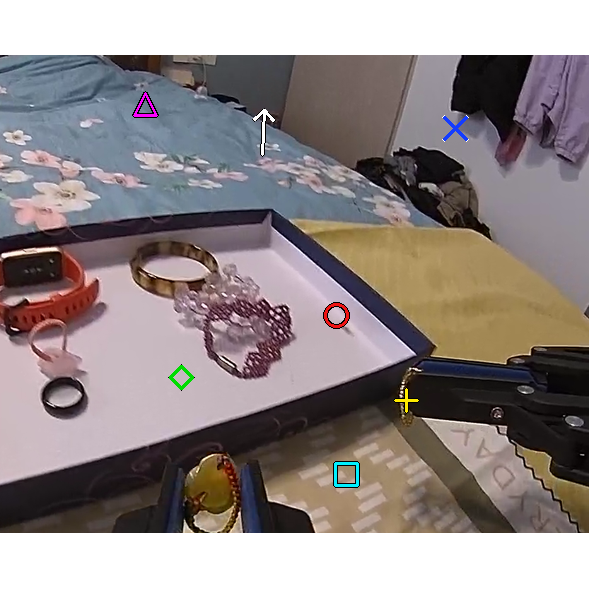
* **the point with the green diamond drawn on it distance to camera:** 22 centimeters
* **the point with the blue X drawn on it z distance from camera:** 174 centimeters
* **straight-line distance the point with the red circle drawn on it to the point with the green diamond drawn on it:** 13 centimeters
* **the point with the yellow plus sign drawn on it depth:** 17 centimeters
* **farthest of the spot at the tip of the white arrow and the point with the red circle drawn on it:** the spot at the tip of the white arrow
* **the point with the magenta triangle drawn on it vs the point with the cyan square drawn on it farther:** the point with the magenta triangle drawn on it
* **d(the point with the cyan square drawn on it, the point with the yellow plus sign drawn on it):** 6 centimeters
